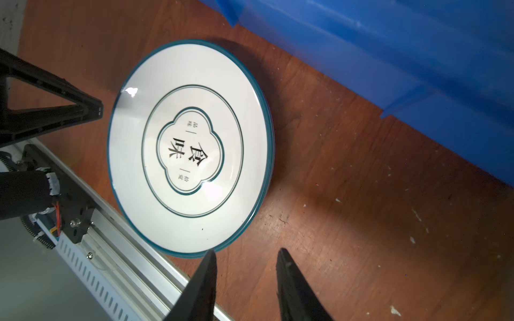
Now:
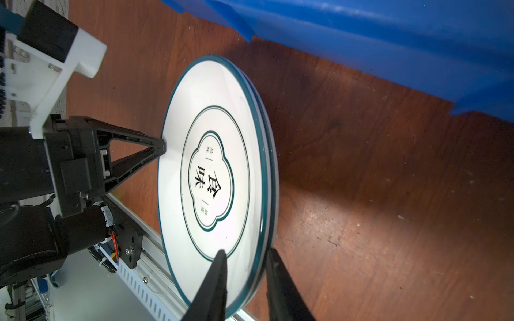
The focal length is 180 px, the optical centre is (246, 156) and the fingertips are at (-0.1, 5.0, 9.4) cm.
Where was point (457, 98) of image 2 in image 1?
[387, 104]
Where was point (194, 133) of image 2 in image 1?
[167, 107]
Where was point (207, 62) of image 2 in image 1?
[196, 46]
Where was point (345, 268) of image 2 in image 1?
[289, 243]
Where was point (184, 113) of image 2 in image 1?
[154, 85]
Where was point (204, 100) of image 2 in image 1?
[185, 78]
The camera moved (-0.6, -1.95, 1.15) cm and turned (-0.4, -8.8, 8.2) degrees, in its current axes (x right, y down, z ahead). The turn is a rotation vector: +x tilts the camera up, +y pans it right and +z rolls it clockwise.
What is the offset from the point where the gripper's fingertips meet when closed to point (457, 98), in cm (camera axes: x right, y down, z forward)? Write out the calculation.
Same point in image 1: (387, 104)
Lens distortion: small
Corrected for the turn = (387, 104) rotated by (0.4, 8.8, -8.2) degrees = (428, 70)
Parallax in x = 428 - 457 = -29 px
Pixels from centre = 428 - 246 = 182 px
Depth = (focal length · move right - pixels from centre · move ahead) / parallax = (180 · (-0.6) - 182 · 1.15) / (-29) = (-108 - 209.3) / (-29) = -317.3 / (-29) = 10.9 cm
Right of the camera ≈ 12.8 cm
Down from the camera ≈ -3.3 cm
Offset = (right, down, depth) - fingertips = (12.8, -3.3, 10.9) - (-0.1, 5.0, 9.4) = (12.9, -8.3, 1.5) cm
Is that point where the fingertips would close? no
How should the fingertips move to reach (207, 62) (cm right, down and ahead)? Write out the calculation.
Same point in image 1: (196, 46)
Lens distortion: small, but non-square pixels can throw off triangulation
Depth by eye ≈ 14.6 cm
Right of the camera ≈ -3.2 cm
Down from the camera ≈ -7.1 cm
Offset = (right, down, depth) - fingertips = (-3.2, -7.1, 14.6) - (-0.1, 5.0, 9.4) = (-3.1, -12.1, 5.2) cm
Is that point where the fingertips would close? no
